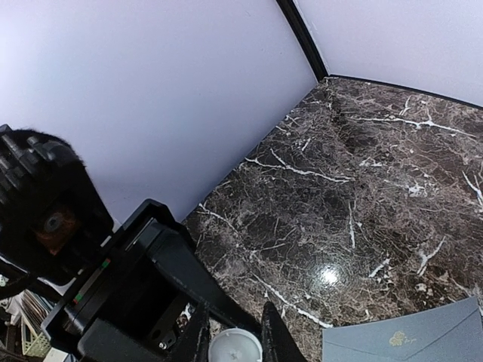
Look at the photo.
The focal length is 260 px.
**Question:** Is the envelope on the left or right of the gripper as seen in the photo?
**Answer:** right

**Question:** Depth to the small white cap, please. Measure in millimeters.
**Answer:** 84

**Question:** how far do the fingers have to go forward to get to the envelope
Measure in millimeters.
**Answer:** 47

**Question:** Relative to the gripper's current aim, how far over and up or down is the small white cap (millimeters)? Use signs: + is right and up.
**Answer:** [+0, -4]

